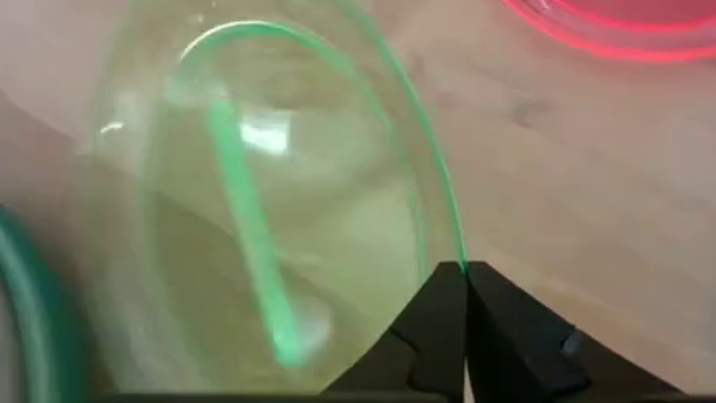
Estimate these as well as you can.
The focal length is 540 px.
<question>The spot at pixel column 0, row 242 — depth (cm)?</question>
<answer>22.9</answer>
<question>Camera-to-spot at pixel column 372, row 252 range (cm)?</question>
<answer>21.5</answer>
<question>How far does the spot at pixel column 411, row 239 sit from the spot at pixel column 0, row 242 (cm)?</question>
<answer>16.5</answer>
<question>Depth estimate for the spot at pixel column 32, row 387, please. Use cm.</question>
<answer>21.5</answer>
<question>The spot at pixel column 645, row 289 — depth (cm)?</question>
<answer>17.7</answer>
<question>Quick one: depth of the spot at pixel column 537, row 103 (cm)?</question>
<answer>20.1</answer>
